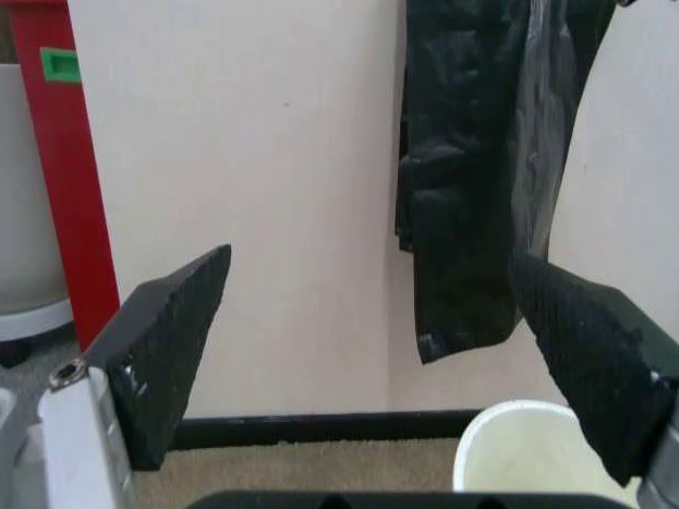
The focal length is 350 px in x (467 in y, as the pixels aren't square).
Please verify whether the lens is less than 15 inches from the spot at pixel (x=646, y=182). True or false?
False.
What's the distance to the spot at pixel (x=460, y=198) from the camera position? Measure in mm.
About 472 millimeters.
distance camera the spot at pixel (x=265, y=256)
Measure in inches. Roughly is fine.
About 23 inches.
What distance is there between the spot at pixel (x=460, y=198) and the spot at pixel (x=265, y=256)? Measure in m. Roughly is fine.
About 0.31 meters.
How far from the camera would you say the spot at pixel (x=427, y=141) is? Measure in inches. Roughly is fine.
About 18 inches.
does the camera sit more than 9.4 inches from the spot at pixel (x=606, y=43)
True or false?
True.
